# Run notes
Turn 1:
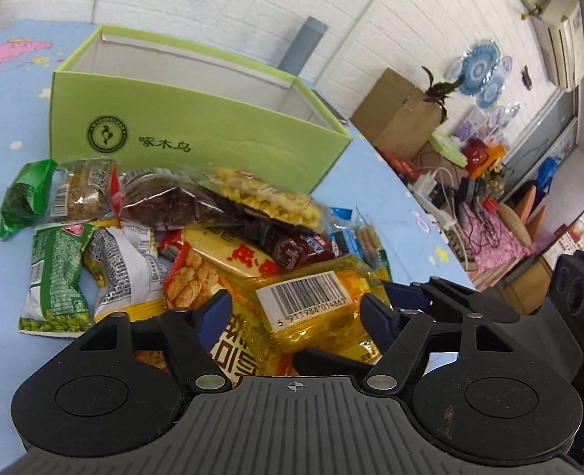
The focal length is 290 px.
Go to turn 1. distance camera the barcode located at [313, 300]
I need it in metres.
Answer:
Estimated at 0.165 m.
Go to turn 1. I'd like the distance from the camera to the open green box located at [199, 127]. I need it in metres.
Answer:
The open green box located at [199, 127] sits about 0.221 m away.
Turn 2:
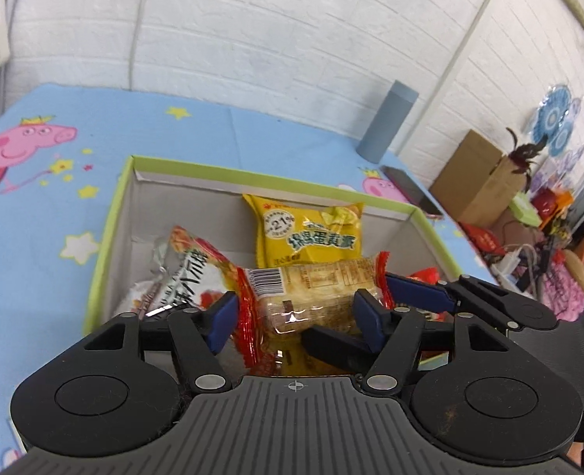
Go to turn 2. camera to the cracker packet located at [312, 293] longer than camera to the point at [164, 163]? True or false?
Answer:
false
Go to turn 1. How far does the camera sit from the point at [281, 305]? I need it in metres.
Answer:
Around 0.159 m.
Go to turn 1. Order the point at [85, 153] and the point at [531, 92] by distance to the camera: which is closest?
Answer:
The point at [85, 153] is closer.
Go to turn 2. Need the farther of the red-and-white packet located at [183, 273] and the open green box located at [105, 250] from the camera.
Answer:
the red-and-white packet
